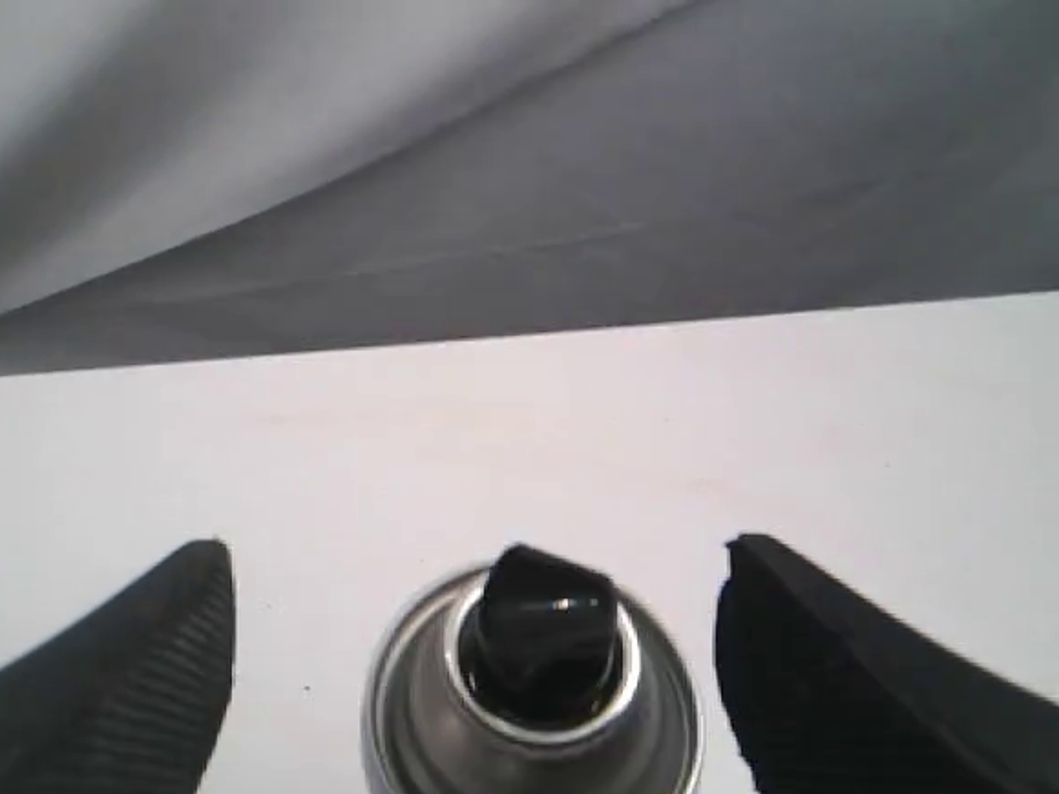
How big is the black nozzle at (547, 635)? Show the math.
Actual span ≈ 2.6 cm
Edge pixels: (516, 720), (574, 565)
Span in pixels = √((574 - 516)² + (720 - 565)²) = 165 px
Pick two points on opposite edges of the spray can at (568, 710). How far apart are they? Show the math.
Actual span ≈ 6.0 cm
Edge pixels: (364, 710), (700, 710)
Span in pixels = 700 - 364 = 336 px
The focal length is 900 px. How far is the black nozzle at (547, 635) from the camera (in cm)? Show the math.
Depth = focal length × actual span / span in pixels = 900 × 2.6 / 165 = 14.2 cm
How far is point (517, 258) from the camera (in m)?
0.749
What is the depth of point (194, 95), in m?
0.582
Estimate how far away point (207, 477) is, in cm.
36.3
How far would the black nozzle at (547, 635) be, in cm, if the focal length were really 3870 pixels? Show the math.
Depth = focal length × actual span / span in pixels = 3870 × 2.6 / 165 = 61.0 cm
